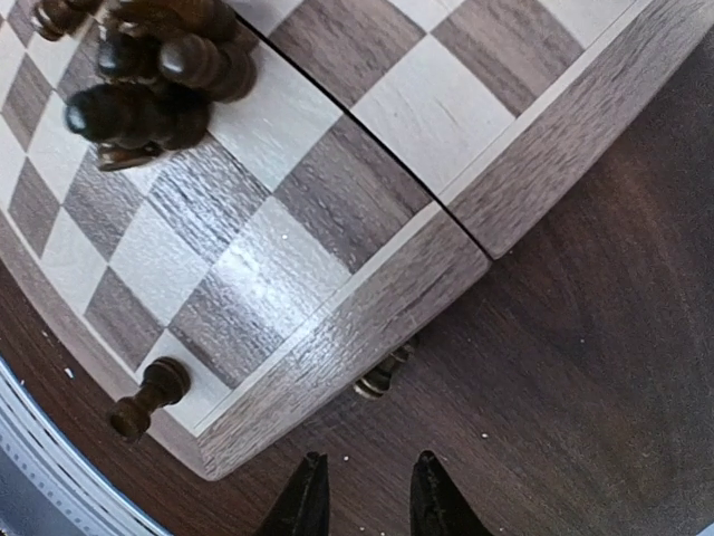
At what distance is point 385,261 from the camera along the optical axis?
3.87 inches

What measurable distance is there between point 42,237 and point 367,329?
12.9 centimetres

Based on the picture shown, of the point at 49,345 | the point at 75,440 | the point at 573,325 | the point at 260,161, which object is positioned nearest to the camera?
the point at 260,161

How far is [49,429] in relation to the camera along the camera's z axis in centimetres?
18.2

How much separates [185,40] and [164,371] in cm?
9.9

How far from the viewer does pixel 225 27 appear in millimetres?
78

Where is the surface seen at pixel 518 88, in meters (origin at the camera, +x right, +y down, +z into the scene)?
(0.039, -0.044, 0.082)

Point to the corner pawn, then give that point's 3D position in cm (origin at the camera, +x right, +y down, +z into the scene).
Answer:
[145, 400], at (-6.7, 4.2, 9.9)

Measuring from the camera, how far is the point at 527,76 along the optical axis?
8.1 cm

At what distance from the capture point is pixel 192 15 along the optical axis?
0.221ft

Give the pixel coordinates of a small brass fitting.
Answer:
(379, 377)

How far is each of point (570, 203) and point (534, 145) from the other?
0.039 meters

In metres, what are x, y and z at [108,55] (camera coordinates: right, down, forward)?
(-0.058, -0.048, 0.064)

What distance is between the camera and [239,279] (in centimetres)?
10.5

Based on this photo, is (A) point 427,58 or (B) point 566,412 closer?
(A) point 427,58

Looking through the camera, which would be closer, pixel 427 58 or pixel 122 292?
pixel 427 58

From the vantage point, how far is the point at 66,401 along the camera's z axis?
170mm

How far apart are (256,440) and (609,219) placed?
0.481 feet

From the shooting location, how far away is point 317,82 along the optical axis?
3.44 inches
